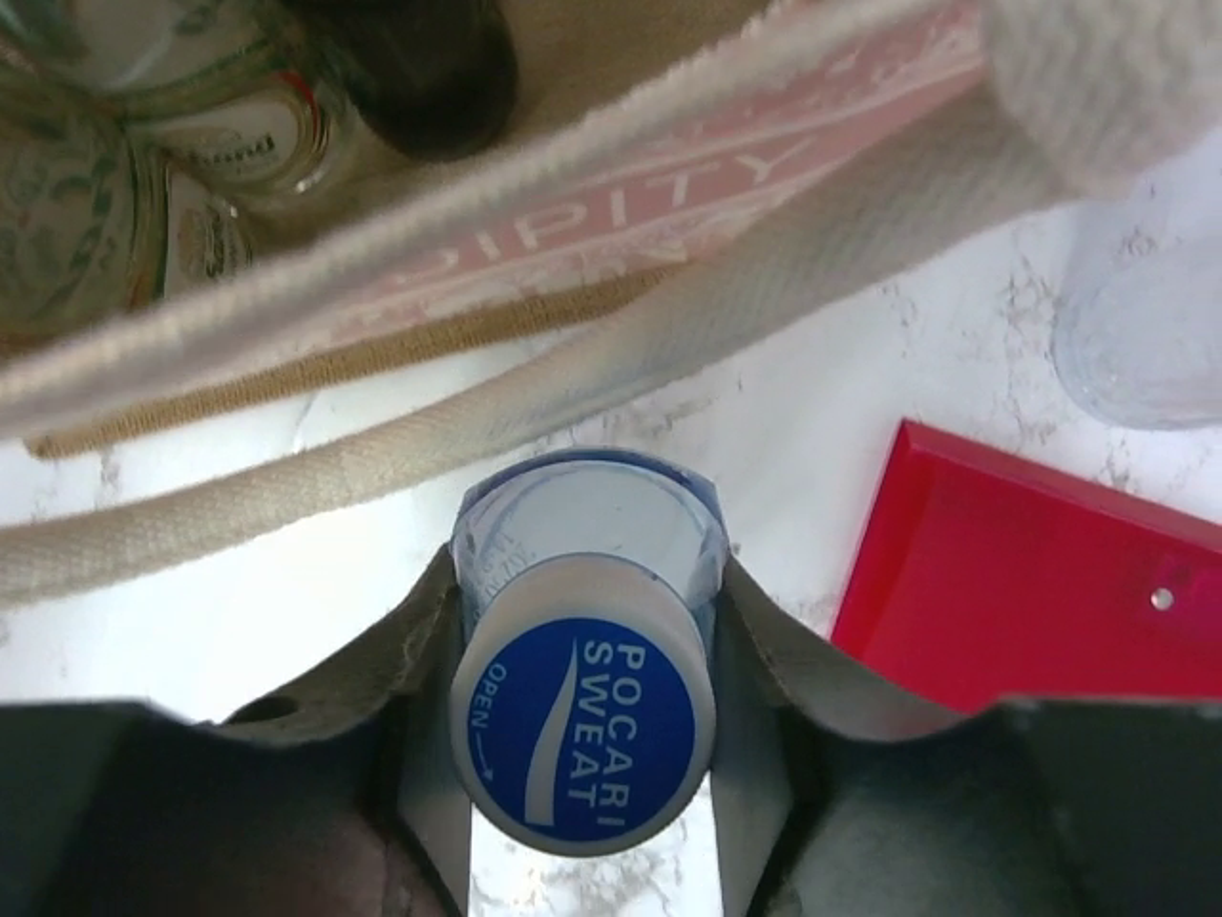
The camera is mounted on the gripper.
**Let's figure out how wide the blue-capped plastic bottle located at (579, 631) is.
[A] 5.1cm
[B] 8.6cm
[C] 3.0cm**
C

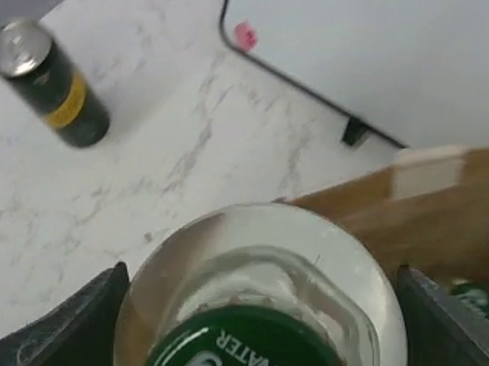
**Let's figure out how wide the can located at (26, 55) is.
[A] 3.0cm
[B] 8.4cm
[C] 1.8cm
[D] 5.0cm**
D

